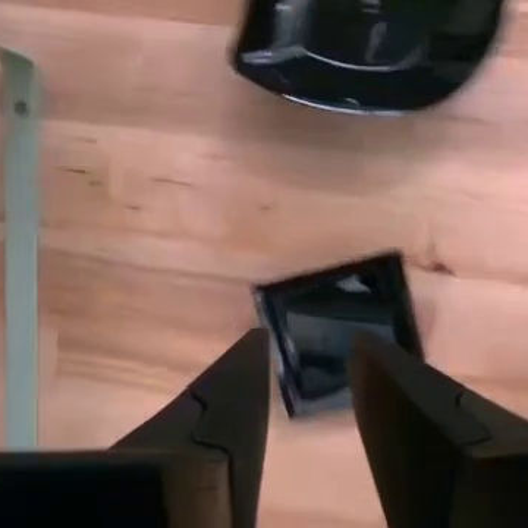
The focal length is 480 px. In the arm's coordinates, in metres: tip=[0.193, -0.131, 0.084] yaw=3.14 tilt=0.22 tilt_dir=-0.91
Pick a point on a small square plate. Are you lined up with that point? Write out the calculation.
Small square plate: pixel (342, 330)
Where the gripper would land: (326, 267)
Error right in the picture ≈ 0.007 m
Error up in the picture ≈ -0.028 m
Picture right, in the arm's axes = (cos(yaw), sin(yaw)) = (cos(3.14), sin(3.14)) = (-1.000, 0.002)
Picture up, in the arm's axes = (-sin(yaw), cos(yaw)) = (-0.002, -1.000)
Move = error right × picture right + error up × picture up = 0.007 × (-1.000, 0.002) + (-0.028) × (-0.002, -1.000) = (-0.007, 0.028) m
Target = tip + move = (0.193, -0.131) + (-0.007, 0.028) = (0.186, -0.103) m
Distance to move = √((-0.007)² + 0.028²) = 0.029 m
Lined up (within 0.02 m)? 0.029 ≥ 0.02, so no
